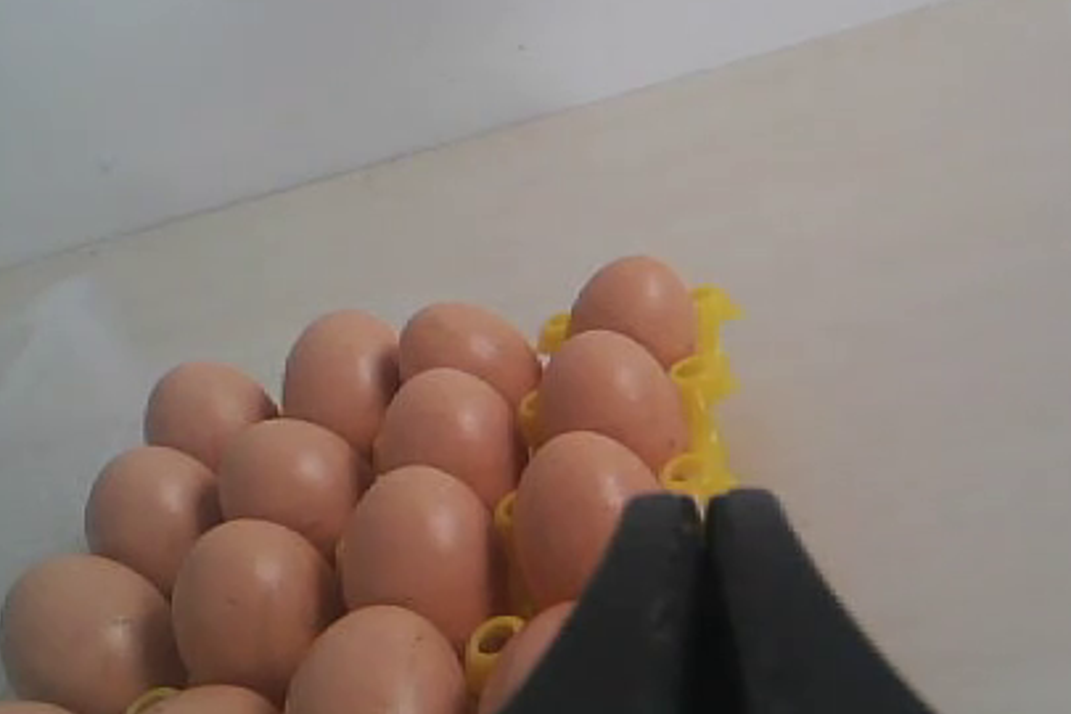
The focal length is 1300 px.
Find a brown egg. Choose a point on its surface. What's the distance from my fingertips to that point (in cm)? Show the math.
Where the fingertips would meet: at (700, 594), depth ~ 12.0 cm
Brown egg: at (85, 622), depth ~ 35.2 cm
Forward = object depth - fingertip depth = 35.2 - 12.0 = 23.2 cm
Right of the fingertips ~ -16.1 cm
Down from the fingertips ~ 7.2 cm
Distance = sqrt(forward**2 + right**2 + down**2) = sqrt(23.2**2 + (-16.1)**2 + 7.2**2) = 29.1 cm
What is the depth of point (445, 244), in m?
0.625
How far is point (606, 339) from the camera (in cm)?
37.7
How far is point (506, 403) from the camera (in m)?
0.398
